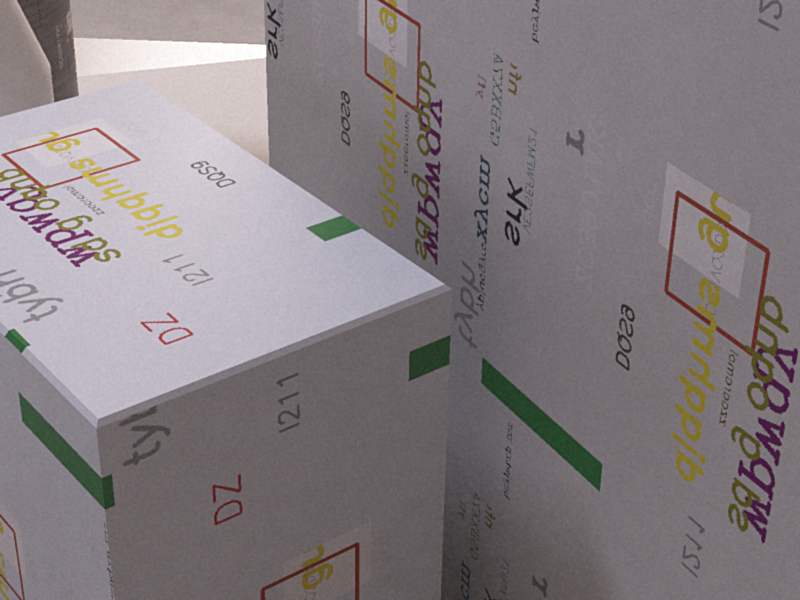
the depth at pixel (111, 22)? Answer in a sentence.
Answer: Pixel (111, 22) lies at roughly 106.5 inches from the camera.
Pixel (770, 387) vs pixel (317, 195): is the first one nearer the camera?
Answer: Yes
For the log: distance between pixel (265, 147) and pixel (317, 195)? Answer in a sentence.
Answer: A string stretched from pixel (265, 147) to pixel (317, 195) would measure 13.2 inches.
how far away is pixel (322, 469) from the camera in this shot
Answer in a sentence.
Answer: Pixel (322, 469) sits 9.6 inches from the camera.
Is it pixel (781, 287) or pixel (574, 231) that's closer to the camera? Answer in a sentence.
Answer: Checking pixel (781, 287) against pixel (574, 231), the one with less depth is pixel (781, 287).
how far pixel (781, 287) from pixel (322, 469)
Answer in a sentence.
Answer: Taking depth into account, pixel (781, 287) and pixel (322, 469) are 3.1 inches apart.
